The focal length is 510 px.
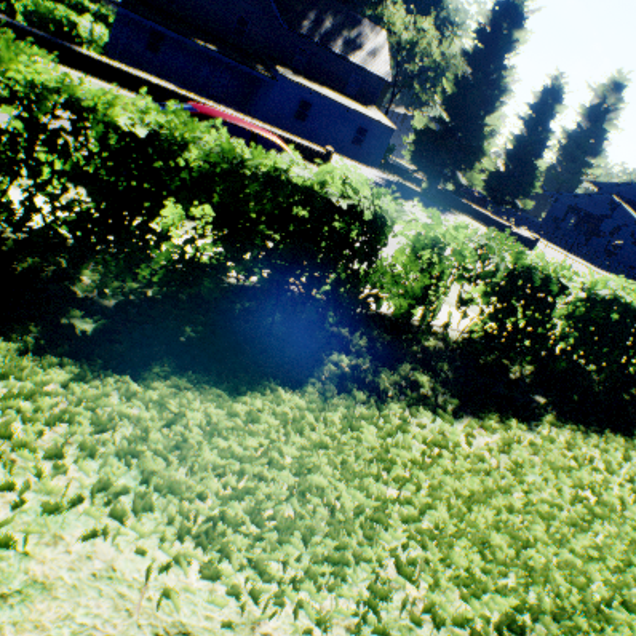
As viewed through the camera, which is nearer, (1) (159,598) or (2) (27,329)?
(1) (159,598)

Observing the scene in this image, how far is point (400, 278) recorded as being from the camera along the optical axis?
6264 millimetres

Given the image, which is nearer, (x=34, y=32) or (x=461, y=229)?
(x=461, y=229)

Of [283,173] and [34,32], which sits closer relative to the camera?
[283,173]

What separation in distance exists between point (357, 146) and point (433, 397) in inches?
1393

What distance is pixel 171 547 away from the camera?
300 cm

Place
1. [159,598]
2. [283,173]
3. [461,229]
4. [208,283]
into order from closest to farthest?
[159,598]
[283,173]
[208,283]
[461,229]

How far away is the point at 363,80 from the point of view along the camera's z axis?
4073 cm

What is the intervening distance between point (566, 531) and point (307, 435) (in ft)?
8.04

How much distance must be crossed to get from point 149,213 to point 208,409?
6.49 feet

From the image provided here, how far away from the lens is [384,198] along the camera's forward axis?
19.1ft

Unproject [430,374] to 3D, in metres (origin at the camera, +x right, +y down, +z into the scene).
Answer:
(1.45, 0.68, 6.46)

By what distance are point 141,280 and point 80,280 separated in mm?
531

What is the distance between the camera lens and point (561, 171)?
7252cm

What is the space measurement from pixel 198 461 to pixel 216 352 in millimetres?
1482

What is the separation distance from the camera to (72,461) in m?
3.28

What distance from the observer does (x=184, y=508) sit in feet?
10.4

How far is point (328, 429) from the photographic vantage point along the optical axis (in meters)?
4.53

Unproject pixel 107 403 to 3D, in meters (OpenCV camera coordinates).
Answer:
(-1.40, 0.55, 3.74)

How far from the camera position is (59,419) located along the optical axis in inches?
137

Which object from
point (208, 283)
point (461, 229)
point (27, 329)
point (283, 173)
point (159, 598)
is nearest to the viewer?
point (159, 598)

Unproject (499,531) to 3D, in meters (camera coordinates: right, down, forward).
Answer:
(1.45, 1.65, 4.14)

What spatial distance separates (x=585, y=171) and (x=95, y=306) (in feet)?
258
